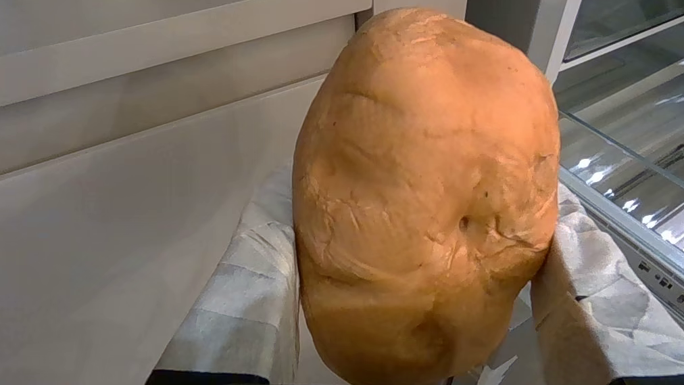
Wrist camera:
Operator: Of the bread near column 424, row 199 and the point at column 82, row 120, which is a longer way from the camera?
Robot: Between the bread near column 424, row 199 and the point at column 82, row 120, the more distant from the lens is the point at column 82, row 120.
